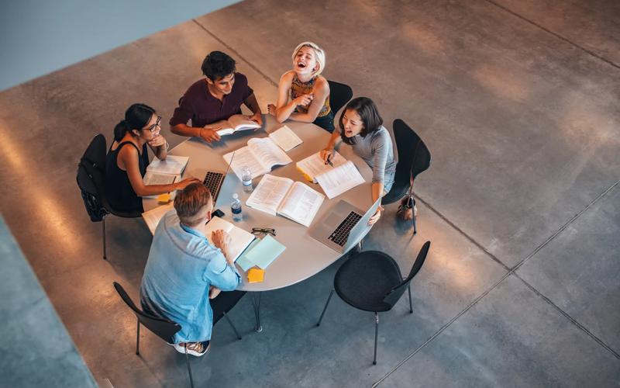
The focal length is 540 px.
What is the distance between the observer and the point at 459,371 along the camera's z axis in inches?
148

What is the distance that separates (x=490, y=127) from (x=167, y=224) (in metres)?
3.63

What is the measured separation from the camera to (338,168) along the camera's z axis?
380 centimetres

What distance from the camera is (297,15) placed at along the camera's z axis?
6.57 metres

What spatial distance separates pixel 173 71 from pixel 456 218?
10.9 ft

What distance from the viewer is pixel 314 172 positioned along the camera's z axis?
12.5ft

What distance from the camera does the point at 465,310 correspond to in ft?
13.3

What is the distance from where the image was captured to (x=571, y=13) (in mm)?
6766

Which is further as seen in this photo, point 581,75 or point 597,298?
point 581,75

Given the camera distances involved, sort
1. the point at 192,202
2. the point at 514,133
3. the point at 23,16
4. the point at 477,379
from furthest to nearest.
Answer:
the point at 514,133 > the point at 477,379 > the point at 192,202 > the point at 23,16

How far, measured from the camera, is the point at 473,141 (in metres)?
5.25

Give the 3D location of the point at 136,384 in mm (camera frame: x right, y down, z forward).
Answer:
(-1164, 1278, 3625)

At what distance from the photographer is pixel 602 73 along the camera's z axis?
5.96m

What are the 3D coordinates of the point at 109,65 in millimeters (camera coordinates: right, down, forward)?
(-2161, -1384, 5820)

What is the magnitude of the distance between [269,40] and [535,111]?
3.01 meters

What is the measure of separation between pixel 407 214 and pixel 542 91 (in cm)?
245

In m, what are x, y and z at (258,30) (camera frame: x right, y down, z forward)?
(-0.61, -1.92, 6.35)

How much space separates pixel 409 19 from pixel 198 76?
107 inches

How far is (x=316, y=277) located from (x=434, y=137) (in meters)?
1.98

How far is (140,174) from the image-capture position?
364cm

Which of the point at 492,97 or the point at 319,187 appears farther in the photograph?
the point at 492,97

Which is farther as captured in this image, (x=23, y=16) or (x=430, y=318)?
(x=430, y=318)

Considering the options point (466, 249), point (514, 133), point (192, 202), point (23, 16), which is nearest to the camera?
point (23, 16)
